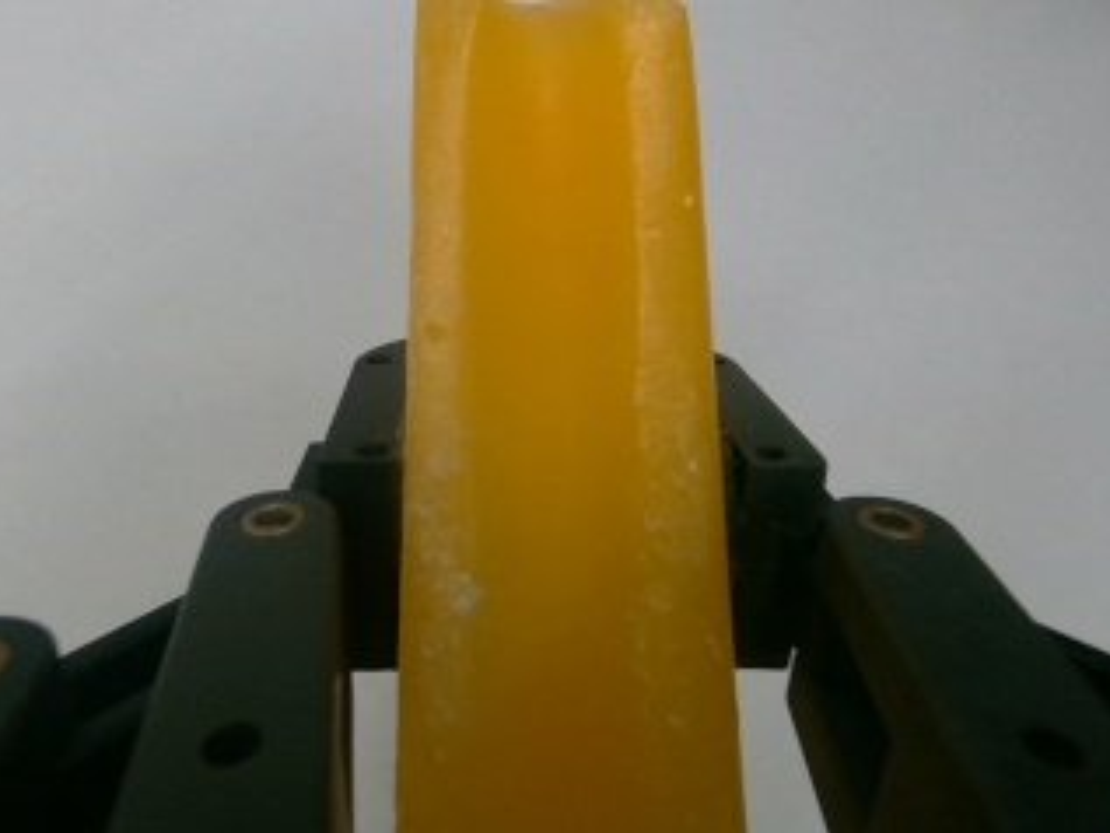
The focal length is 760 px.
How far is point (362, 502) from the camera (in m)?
0.082
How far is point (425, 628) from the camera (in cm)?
7.3
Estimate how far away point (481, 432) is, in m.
0.078
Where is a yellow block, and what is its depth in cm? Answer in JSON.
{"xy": [565, 652], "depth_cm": 7.1}
